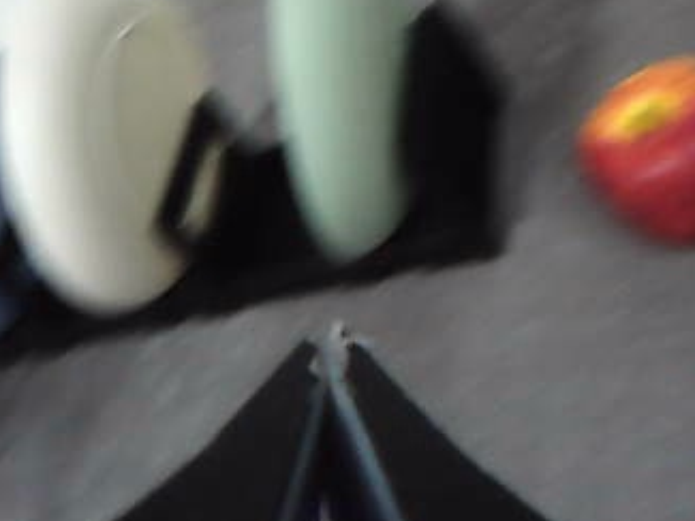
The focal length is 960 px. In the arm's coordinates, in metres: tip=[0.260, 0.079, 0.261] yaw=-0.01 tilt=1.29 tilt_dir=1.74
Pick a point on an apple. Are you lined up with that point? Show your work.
Apple: pixel (681, 150)
Where the gripper would land if lowered vertically: below the image
Gap right in the image ≈ 0.048 m
Gap up in the image ≈ 0.206 m
Image right, in the arm's axes = (cos(yaw), sin(yaw)) = (cos(-0.01), sin(-0.01)) = (1.000, -0.010)
Image up, in the arm's axes = (-sin(yaw), cos(yaw)) = (0.010, 1.000)
Move = gap right × image right + gap up × image up = 0.048 × (1.000, -0.010) + 0.206 × (0.010, 1.000) = (0.050, 0.206) m
Goal = tip + move = (0.260, 0.079) + (0.050, 0.206) = (0.310, 0.285) m
Distance to move = √(0.050² + 0.206²) = 0.212 m
Lined up (within 0.02 m)? 0.212 ≥ 0.02, so no
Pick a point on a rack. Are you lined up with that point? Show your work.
Rack: pixel (261, 208)
Where the gripper would land if lowered vertically: below the image
Gap right in the image ≈ -0.184 m
Gap up in the image ≈ 0.342 m
Image right, in the arm's axes = (cos(yaw), sin(yaw)) = (cos(-0.01), sin(-0.01)) = (1.000, -0.010)
Image up, in the arm's axes = (-sin(yaw), cos(yaw)) = (0.010, 1.000)
Move = gap right × image right + gap up × image up = -0.184 × (1.000, -0.010) + 0.342 × (0.010, 1.000) = (-0.181, 0.344) m
Goal = tip + move = (0.260, 0.079) + (-0.181, 0.344) = (0.079, 0.423) m
Distance to move = √((-0.181)² + 0.344²) = 0.389 m
Lined up (within 0.02 m)? 0.389 ≥ 0.02, so no
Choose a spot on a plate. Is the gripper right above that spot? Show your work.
Plate: pixel (93, 159)
Where the gripper would land if lowered vertically: below the image
Gap right in the image ≈ -0.202 m
Gap up in the image ≈ 0.277 m
Image right, in the arm's axes = (cos(yaw), sin(yaw)) = (cos(-0.01), sin(-0.01)) = (1.000, -0.010)
Image up, in the arm's axes = (-sin(yaw), cos(yaw)) = (0.010, 1.000)
Move = gap right × image right + gap up × image up = -0.202 × (1.000, -0.010) + 0.277 × (0.010, 1.000) = (-0.199, 0.279) m
Goal = tip + move = (0.260, 0.079) + (-0.199, 0.279) = (0.061, 0.358) m
Distance to move = √((-0.199)² + 0.279²) = 0.343 m
Lined up (within 0.02 m)? 0.343 ≥ 0.02, so no
